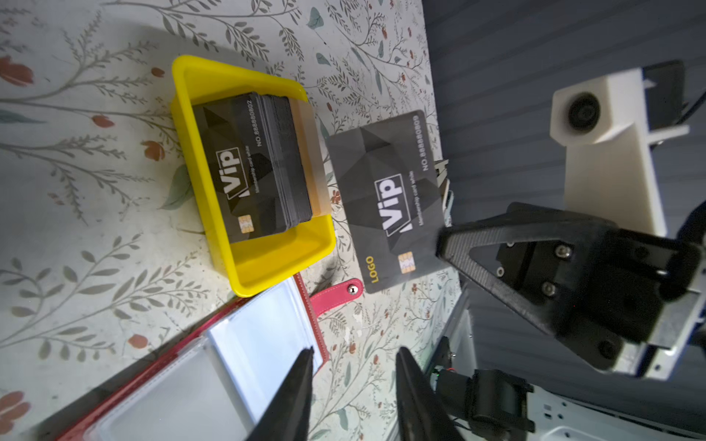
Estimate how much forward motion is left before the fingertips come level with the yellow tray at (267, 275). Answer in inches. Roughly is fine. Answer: Estimated 3 inches.
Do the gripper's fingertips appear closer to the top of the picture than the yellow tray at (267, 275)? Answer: No.
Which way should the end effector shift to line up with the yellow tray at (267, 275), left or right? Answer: Left.
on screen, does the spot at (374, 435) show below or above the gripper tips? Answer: The spot at (374, 435) appears below the gripper tips in the camera image.
